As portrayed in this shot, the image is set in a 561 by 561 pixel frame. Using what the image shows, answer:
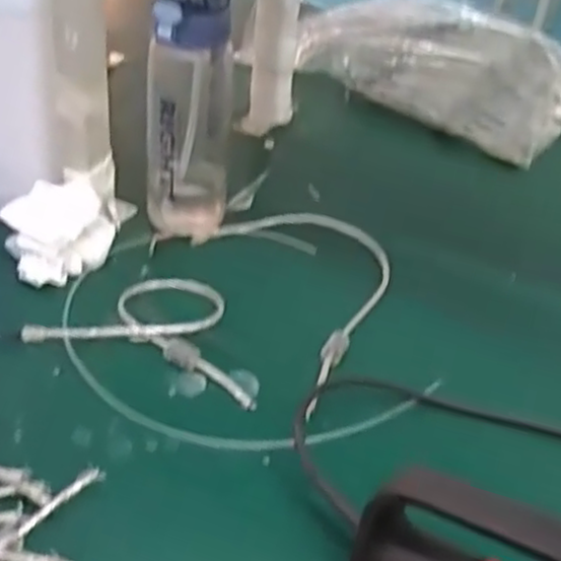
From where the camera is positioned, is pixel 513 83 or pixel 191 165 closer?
pixel 191 165

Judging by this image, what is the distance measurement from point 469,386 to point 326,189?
25.7 centimetres

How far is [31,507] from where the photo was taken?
434mm

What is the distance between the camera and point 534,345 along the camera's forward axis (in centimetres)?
66.6

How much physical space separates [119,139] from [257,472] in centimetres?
55.9

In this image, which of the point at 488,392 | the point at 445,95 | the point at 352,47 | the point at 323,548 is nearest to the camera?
the point at 323,548

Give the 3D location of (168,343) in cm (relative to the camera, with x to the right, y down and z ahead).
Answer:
(-8.5, 4.7, 56.6)

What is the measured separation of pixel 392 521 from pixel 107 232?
0.360 metres

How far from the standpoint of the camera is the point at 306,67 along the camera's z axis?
40.63 inches

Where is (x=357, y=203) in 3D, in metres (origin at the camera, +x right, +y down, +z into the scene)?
(0.079, -0.080, 0.770)

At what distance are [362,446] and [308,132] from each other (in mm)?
489

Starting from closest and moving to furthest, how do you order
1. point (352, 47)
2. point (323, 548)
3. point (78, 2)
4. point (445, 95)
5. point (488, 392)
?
1. point (323, 548)
2. point (78, 2)
3. point (488, 392)
4. point (445, 95)
5. point (352, 47)

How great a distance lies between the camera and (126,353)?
1.843ft

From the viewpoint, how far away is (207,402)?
1.774ft

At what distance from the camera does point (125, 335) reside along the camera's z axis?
0.575 m

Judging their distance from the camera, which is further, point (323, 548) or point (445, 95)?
point (445, 95)

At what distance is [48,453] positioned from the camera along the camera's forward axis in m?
0.487

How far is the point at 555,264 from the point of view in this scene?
2.293 feet

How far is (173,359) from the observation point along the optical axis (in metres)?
0.560

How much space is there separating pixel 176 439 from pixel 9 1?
0.388 meters

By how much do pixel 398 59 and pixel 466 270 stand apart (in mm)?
374

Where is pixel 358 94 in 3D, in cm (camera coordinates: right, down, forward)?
(10.2, -24.3, 97.0)

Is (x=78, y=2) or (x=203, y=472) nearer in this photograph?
(x=203, y=472)
